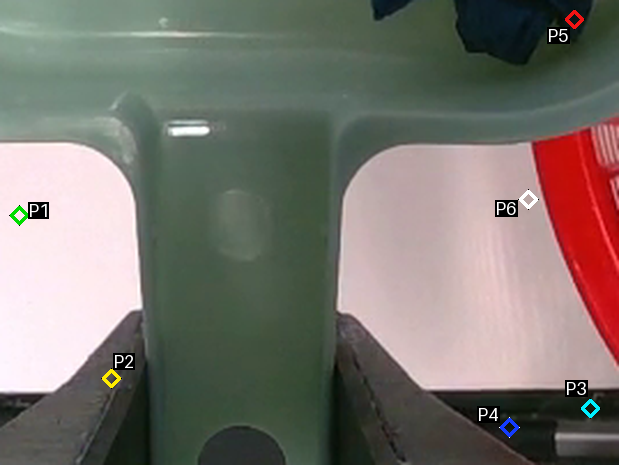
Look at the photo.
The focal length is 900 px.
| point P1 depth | 48 centimetres |
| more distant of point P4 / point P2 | Point P4 |
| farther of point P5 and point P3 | Point P3 |
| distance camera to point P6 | 40 centimetres |
